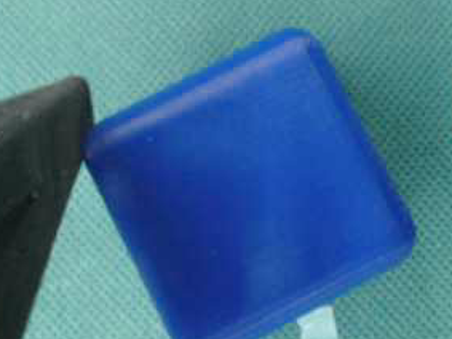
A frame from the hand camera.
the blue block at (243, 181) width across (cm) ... 3.8
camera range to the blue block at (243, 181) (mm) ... 148
